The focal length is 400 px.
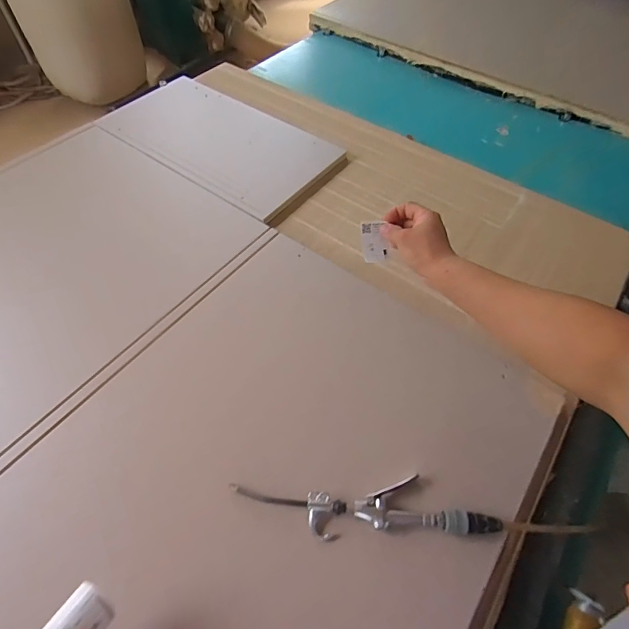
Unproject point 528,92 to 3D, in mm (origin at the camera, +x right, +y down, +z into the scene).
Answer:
(657, -682, 1224)

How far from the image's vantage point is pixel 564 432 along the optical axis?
56.5 cm

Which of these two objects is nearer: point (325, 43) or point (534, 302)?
point (534, 302)

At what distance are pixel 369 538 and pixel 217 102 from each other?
3.543 ft

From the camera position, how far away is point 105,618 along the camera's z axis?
1.337 feet

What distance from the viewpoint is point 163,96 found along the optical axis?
1.092 m

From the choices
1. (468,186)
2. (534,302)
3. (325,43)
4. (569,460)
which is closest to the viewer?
(534,302)

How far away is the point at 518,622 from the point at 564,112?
1.321 m

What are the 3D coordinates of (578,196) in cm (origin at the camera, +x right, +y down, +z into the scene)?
(69.4, -30.9, 104.6)

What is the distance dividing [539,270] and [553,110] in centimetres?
72.7

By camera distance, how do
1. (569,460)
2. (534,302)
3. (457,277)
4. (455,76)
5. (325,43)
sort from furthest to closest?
(325,43), (455,76), (569,460), (457,277), (534,302)

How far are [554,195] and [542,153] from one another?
0.388 ft

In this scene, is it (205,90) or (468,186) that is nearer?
(468,186)

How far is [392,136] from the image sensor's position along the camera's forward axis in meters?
1.046

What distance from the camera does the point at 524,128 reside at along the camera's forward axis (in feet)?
3.819

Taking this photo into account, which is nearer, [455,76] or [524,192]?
[524,192]

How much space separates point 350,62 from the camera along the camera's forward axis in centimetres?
145.5

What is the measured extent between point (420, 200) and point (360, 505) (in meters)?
0.680

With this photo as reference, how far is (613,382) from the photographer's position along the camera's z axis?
0.341 metres

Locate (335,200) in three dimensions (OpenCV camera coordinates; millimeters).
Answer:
(47, -257, 901)

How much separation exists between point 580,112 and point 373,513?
4.285ft

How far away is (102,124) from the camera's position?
101.3 cm

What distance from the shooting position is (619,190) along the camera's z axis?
0.968 meters
